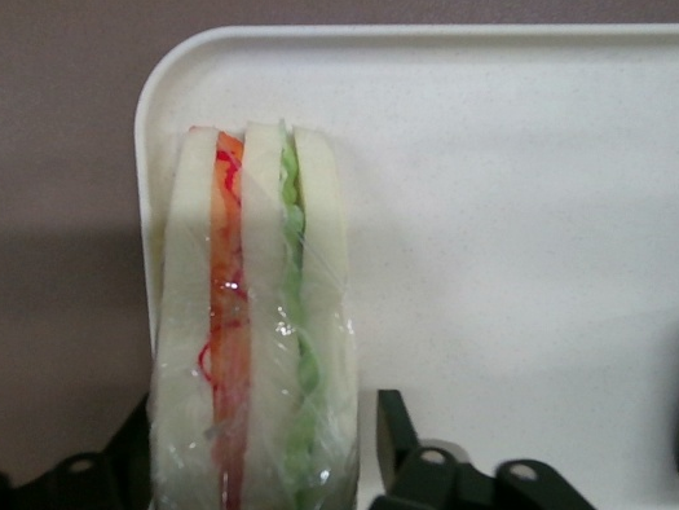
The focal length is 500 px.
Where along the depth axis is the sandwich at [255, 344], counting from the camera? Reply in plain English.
Around 124 millimetres.
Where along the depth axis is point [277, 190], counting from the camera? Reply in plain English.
Around 142 millimetres.
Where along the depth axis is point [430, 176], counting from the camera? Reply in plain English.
Around 176 millimetres.
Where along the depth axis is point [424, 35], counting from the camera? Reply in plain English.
Around 167 millimetres.
